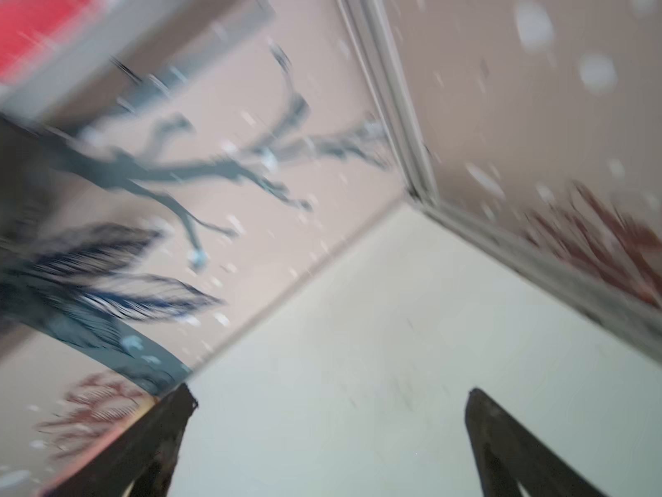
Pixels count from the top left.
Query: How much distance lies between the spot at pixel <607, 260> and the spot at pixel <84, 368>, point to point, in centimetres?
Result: 77.0 centimetres
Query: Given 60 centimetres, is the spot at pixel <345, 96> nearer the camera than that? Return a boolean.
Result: True
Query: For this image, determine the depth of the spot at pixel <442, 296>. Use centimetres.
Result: 37.3 centimetres
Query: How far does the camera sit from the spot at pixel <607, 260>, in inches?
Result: 12.3 inches
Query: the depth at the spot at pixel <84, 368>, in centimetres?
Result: 47.2 centimetres
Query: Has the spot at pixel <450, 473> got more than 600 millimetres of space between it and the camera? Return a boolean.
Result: False
